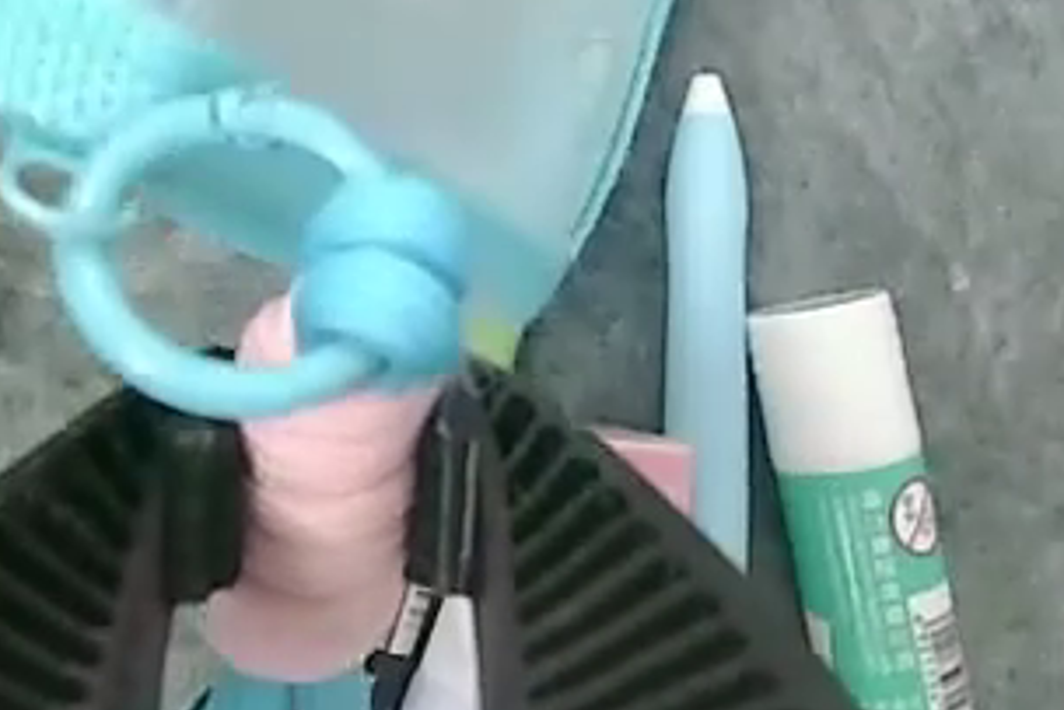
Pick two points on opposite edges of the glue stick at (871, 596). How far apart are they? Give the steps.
True span ≈ 1.9 cm
Edge pixels: (807, 609), (951, 580)
Span in the image = sqrt((951 - 807)^2 + (609 - 580)^2) = 147 px
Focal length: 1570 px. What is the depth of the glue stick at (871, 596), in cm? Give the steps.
Depth = focal length * true span / span in the image = 1570 * 1.9 / 147 = 20.3 cm
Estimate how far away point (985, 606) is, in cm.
22.8
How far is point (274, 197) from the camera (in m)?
0.138
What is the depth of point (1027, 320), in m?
0.231
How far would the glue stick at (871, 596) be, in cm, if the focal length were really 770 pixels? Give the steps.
Depth = focal length * true span / span in the image = 770 * 1.9 / 147 = 10.0 cm
